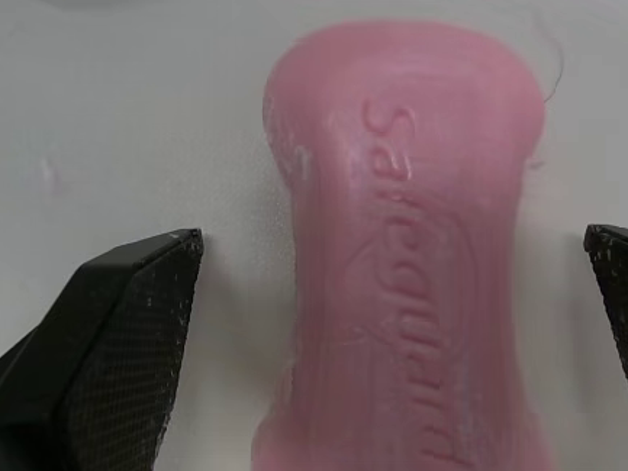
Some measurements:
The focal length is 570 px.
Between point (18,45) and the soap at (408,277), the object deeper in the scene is point (18,45).
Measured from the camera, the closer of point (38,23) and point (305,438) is point (305,438).
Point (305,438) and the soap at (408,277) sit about 1.1 inches from each other.
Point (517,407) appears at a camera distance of 3.4 inches.
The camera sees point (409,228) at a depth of 3.1 inches.
